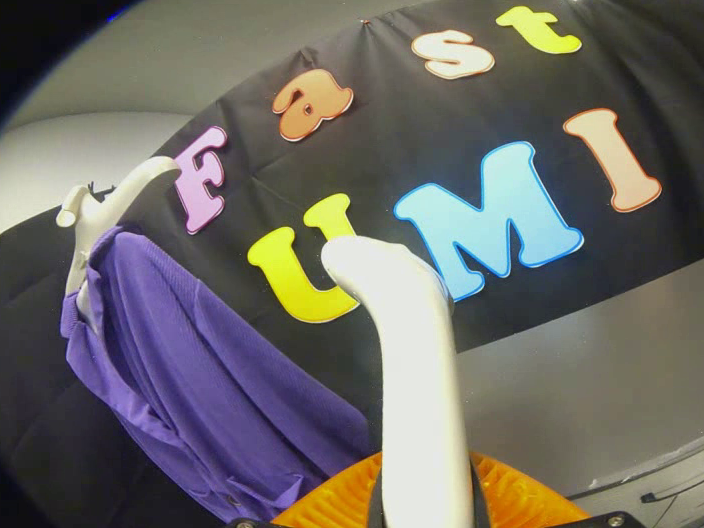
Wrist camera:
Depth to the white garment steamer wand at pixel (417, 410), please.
Roughly 10.8 centimetres from the viewpoint.
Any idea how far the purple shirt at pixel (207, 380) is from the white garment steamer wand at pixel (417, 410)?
It's about 26.4 centimetres.
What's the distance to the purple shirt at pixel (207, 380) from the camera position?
Roughly 29.3 centimetres.
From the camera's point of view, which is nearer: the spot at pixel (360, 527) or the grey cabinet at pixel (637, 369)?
That's the spot at pixel (360, 527).
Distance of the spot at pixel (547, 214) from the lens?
Maybe 61.5 centimetres.
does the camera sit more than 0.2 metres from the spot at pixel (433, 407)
No.
